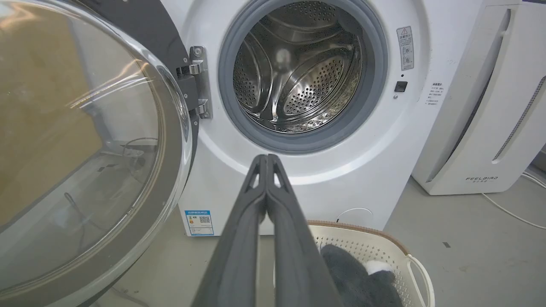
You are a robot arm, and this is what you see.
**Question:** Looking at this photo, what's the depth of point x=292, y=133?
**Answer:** It's about 52.4 centimeters away.

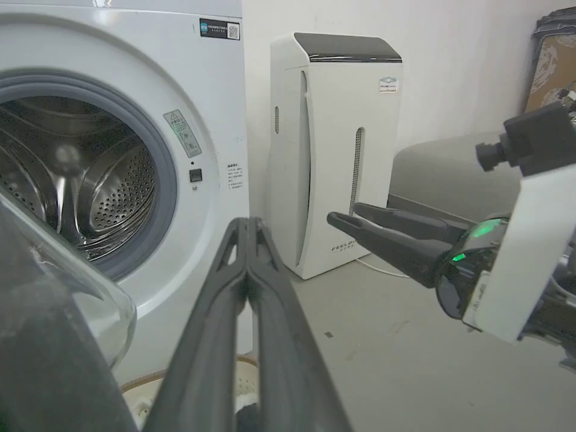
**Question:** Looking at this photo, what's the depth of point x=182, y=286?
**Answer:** It's about 53.7 centimeters away.

